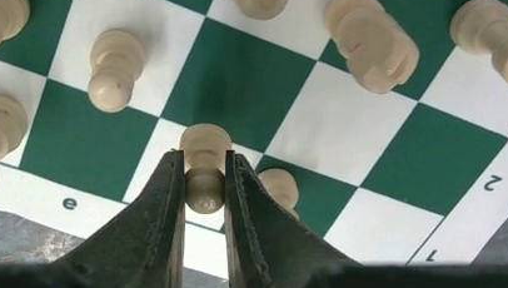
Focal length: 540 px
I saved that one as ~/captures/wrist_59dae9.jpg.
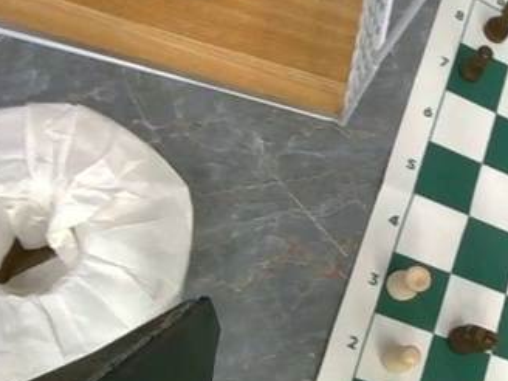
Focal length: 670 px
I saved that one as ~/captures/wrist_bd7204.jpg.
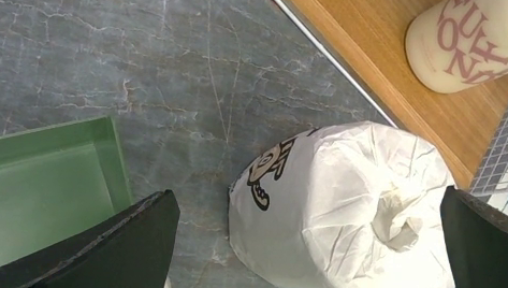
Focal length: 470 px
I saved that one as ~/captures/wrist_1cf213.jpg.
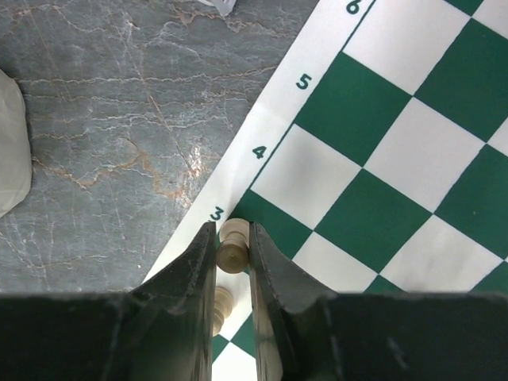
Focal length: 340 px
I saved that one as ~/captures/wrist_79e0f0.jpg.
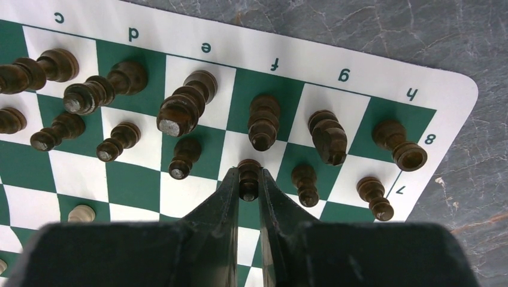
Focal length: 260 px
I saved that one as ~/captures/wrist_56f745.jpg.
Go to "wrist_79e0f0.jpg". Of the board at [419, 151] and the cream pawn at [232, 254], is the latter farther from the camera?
No.
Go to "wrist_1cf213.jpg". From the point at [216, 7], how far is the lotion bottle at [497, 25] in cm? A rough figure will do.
The distance is about 20 cm.
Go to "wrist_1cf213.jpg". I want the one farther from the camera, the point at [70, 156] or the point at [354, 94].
It would be the point at [354, 94].
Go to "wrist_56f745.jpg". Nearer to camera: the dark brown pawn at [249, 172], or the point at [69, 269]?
I'd say the point at [69, 269].
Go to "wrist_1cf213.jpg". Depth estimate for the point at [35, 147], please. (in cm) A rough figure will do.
The camera is 26 cm from the point at [35, 147].
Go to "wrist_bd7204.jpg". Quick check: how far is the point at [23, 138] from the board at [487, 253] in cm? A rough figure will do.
25 cm or so.
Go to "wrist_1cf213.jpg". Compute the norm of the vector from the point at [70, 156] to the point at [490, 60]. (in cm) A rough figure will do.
~30 cm
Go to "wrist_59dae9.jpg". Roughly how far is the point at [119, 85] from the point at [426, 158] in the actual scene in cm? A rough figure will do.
Straight line: 11 cm.
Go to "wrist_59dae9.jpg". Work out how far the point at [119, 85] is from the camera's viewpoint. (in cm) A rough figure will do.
I'd say 13 cm.
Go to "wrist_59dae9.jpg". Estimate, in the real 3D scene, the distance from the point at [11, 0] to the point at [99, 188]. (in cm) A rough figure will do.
Just about 7 cm.
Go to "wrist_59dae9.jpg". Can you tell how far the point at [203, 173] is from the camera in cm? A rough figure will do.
Estimated at 15 cm.
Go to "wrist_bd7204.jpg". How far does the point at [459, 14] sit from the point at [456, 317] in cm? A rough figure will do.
About 20 cm, straight-line.
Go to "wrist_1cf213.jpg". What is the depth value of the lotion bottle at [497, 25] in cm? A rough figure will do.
The lotion bottle at [497, 25] sits about 31 cm away.
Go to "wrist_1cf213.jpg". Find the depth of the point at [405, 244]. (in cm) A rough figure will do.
Approximately 24 cm.
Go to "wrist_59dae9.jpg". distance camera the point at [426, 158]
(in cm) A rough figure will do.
Somewhere near 19 cm.
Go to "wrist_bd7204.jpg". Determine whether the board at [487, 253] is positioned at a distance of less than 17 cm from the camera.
No.
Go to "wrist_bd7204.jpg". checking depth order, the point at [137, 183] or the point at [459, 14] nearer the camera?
Pretty sure it's the point at [137, 183].
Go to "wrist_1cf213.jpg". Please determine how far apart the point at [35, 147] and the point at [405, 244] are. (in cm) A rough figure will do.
It comes to 20 cm.
